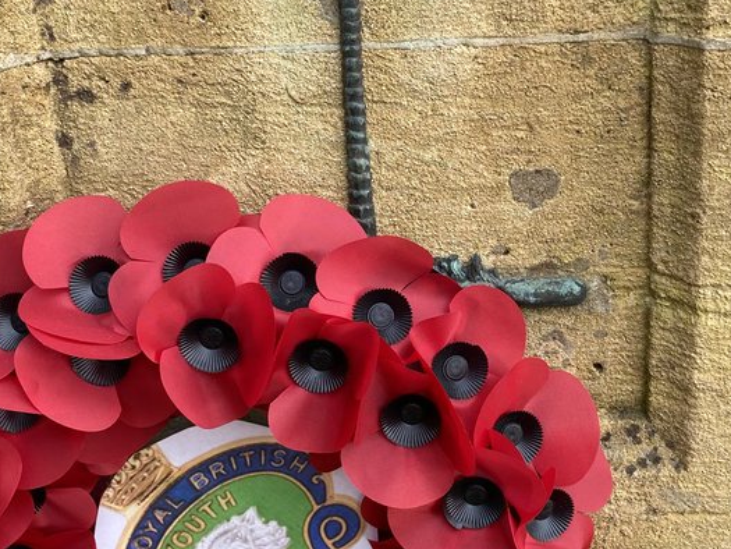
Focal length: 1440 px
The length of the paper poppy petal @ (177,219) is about 6.7 cm.
